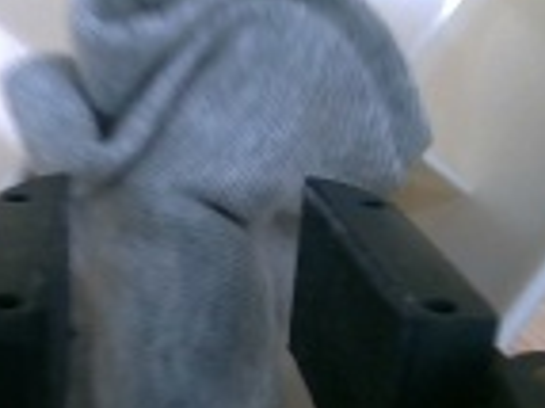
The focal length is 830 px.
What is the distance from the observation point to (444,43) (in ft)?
0.582

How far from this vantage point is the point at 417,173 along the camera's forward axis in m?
0.135

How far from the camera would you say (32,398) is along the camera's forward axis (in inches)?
2.82

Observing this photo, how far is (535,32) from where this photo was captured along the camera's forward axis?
0.152 meters

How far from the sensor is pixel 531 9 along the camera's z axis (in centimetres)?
15.9

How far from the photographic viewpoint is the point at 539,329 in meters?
0.193

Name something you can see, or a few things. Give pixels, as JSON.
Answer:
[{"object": "grey sock", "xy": [207, 196]}]
